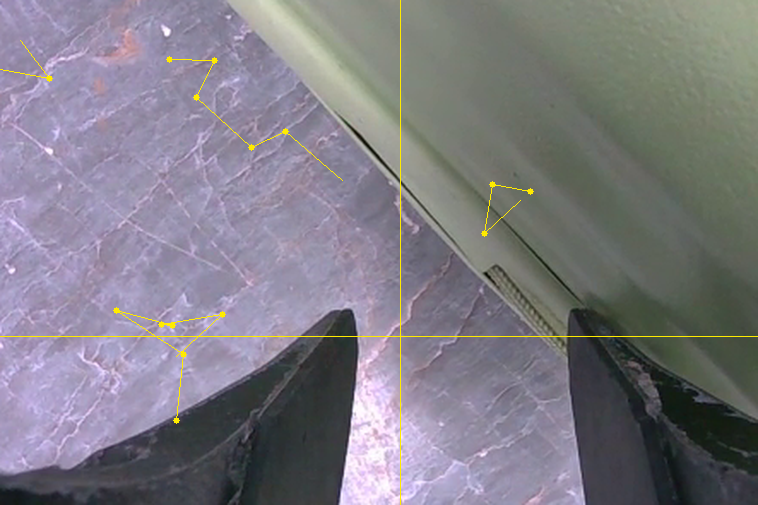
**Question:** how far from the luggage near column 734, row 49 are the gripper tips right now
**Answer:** roughly 10.0 centimetres

